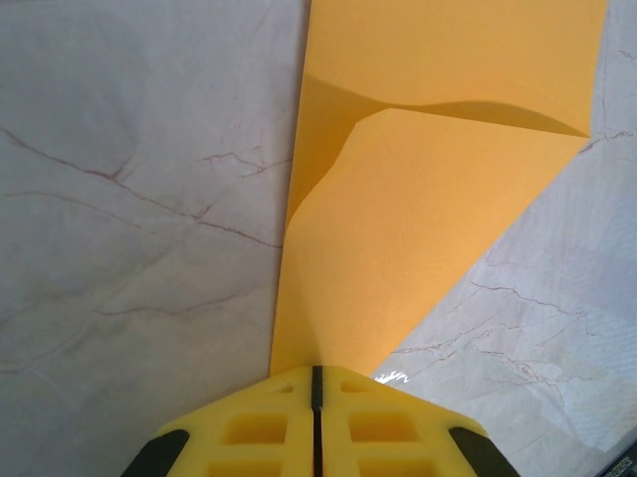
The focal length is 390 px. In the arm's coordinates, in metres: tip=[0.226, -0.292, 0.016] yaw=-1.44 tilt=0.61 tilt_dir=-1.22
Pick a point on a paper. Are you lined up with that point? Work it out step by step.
Paper: at (428, 229)
Going straight down, the gripper lands at: (312, 383)
Gap right in the image ≈ 0.033 m
Gap up in the image ≈ 0.034 m
Image right, in the arm's axes = (cos(yaw), sin(yaw)) = (cos(-1.44), sin(-1.44)) = (0.130, -0.991)
Image up, in the arm's axes = (-sin(yaw), cos(yaw)) = (0.991, 0.130)
Move = gap right · image right + gap up · image up = 0.033 · (0.130, -0.991) + 0.034 · (0.991, 0.130) = (0.038, -0.028) m
Goal = tip + move = (0.226, -0.292) + (0.038, -0.028) = (0.264, -0.320) m
Distance to move = √(0.038² + (-0.028)²) = 0.047 m
Lined up (within 0.02 m)? 0.047 ≥ 0.02, so no
